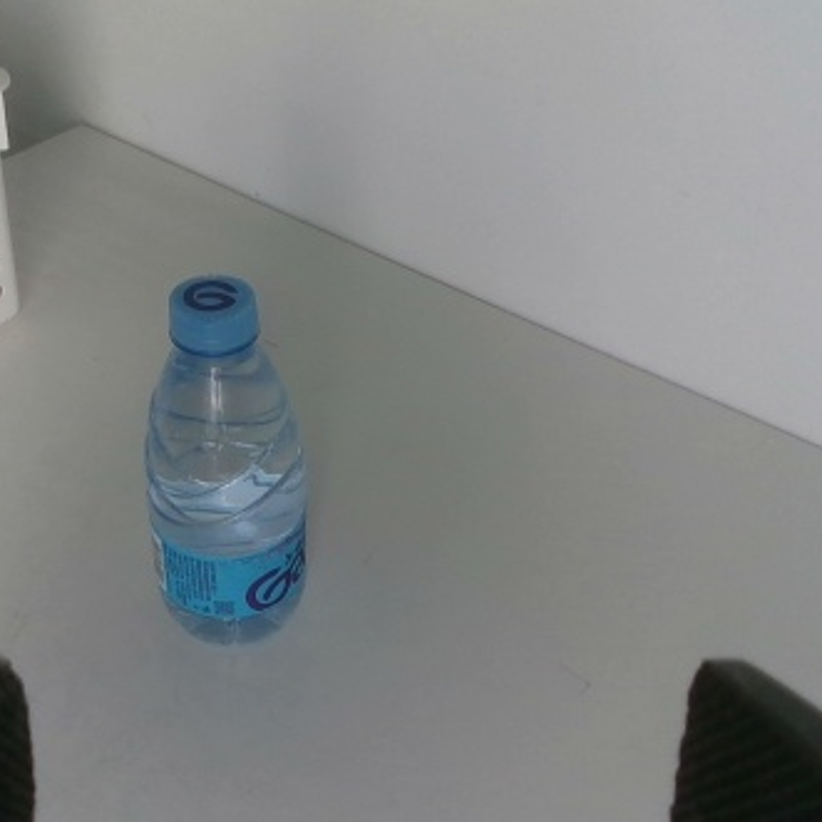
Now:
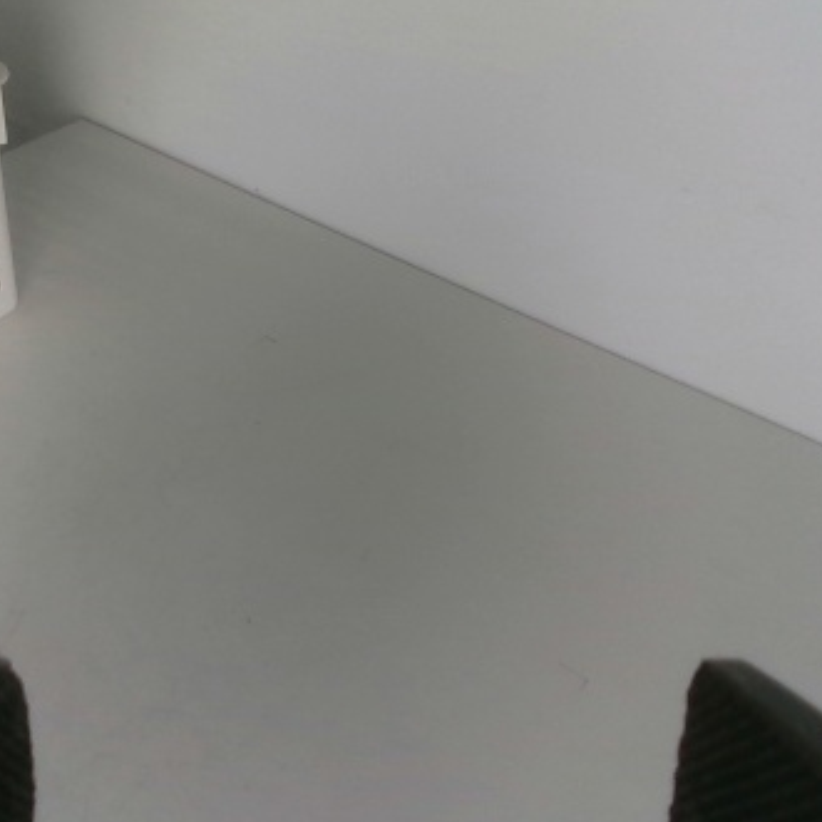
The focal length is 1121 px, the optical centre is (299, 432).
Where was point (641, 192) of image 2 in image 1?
[641, 196]
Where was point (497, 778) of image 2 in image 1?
[500, 780]
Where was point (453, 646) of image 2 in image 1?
[455, 649]
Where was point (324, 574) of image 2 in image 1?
[325, 578]
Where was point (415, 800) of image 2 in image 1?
[418, 803]
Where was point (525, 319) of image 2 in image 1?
[525, 322]
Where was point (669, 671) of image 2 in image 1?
[671, 673]
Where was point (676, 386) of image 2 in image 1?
[676, 389]
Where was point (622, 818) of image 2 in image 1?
[624, 819]
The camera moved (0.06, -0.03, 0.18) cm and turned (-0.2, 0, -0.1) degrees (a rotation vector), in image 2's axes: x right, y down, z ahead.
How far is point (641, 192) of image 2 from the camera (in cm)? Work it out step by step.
Match in image 1: (641, 196)
Lens distortion: small
Without the rotation = (641, 196) rotated by (0.2, 0, 0.1) degrees = (642, 193)
Parallax in x = 642 - 641 = 1 px, too small to triangulate
Depth ≈ 58.6 cm
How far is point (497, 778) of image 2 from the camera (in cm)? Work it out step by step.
Match in image 1: (500, 780)
Lens distortion: small
Without the rotation = (500, 780) rotated by (0.2, 0, 0.1) degrees = (499, 776)
Parallax in x = 499 - 497 = 2 px, too small to triangulate
Depth ≈ 45.2 cm
